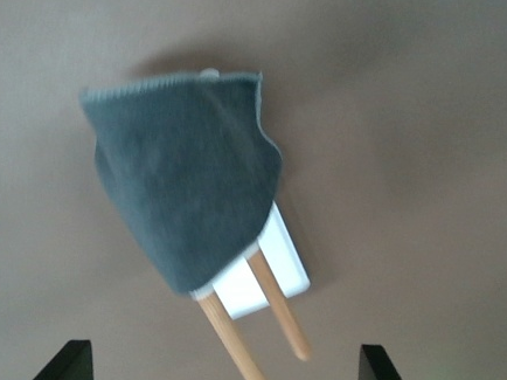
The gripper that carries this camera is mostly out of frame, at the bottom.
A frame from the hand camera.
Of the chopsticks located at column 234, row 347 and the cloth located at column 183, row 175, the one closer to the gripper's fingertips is the cloth.
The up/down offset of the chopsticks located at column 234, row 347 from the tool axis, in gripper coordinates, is 6.6 cm down.
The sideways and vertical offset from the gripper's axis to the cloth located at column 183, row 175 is 3.5 cm left and 6.6 cm up.
